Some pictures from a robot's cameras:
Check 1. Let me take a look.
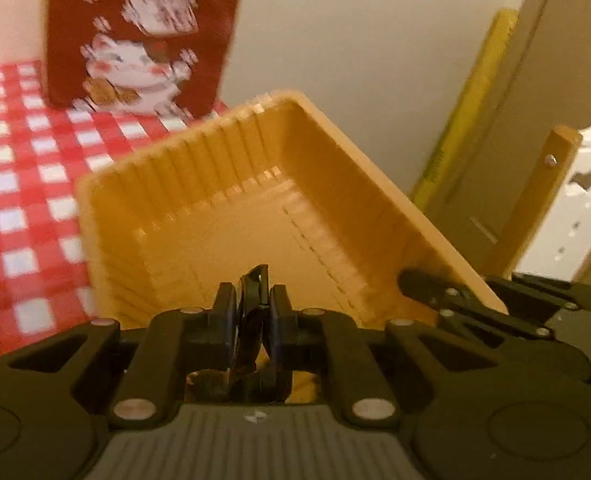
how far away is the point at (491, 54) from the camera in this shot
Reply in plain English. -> Around 128 cm.
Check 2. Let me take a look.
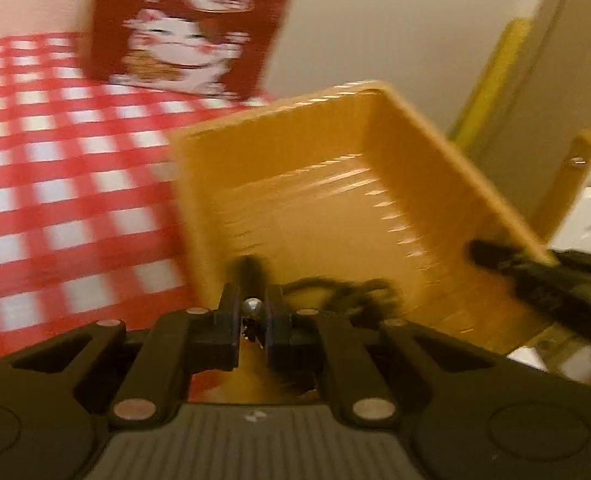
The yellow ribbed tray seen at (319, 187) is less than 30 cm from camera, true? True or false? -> false
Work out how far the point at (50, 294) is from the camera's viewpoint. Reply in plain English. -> It's 24 cm away.
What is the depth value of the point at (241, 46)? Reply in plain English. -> About 45 cm from the camera.
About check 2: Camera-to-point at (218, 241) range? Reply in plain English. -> About 30 cm from the camera.
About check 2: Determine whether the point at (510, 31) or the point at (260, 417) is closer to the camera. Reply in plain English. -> The point at (260, 417).
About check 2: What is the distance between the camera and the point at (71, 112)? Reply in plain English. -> Somewhere near 38 cm.
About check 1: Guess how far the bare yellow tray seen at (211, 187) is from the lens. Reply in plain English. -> Depth: 37 cm.
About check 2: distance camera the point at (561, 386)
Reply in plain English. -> 6 cm, roughly.
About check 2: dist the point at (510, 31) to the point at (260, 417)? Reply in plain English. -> approx 163 cm
